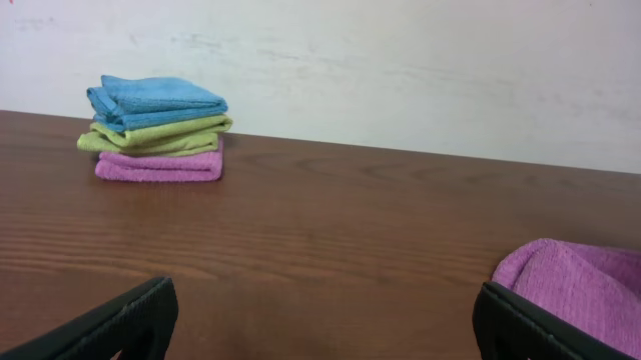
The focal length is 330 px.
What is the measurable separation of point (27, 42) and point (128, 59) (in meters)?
0.161

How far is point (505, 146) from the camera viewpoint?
706mm

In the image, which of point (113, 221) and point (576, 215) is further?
point (576, 215)

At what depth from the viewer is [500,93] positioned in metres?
0.657

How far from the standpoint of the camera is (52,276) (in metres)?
0.287

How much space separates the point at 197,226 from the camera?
0.373 meters

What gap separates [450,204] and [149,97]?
0.450m

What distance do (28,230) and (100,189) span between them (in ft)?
0.294

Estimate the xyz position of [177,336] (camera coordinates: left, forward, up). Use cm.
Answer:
(11.6, 25.6, -12.4)

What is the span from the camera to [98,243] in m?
0.328

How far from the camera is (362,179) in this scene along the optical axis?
53.3cm

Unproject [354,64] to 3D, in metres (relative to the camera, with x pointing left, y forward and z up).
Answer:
(-0.058, 0.611, 0.219)

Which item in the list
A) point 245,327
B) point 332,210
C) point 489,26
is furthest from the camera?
point 489,26

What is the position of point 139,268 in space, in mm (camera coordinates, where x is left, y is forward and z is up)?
(175, 308, -84)

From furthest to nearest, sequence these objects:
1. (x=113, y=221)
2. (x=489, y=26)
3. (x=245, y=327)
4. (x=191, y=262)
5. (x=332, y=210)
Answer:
(x=489, y=26)
(x=332, y=210)
(x=113, y=221)
(x=191, y=262)
(x=245, y=327)

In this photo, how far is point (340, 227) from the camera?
16.13 inches

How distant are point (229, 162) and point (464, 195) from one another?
0.384 meters

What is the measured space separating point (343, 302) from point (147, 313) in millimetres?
250

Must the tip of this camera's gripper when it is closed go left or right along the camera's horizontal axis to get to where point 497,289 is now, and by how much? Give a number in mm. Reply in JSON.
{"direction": "right", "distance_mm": 47}

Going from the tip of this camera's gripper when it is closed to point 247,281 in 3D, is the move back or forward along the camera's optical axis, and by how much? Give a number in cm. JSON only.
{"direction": "forward", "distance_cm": 21.9}

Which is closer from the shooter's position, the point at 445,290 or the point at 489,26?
the point at 445,290

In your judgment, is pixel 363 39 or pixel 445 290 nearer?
pixel 445 290

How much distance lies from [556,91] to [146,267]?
0.788 metres

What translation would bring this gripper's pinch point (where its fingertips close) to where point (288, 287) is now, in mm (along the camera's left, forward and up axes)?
(32, 220, -70)

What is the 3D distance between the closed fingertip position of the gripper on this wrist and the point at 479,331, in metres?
0.047

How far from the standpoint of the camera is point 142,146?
42.6 cm

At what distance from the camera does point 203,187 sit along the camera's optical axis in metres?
0.444
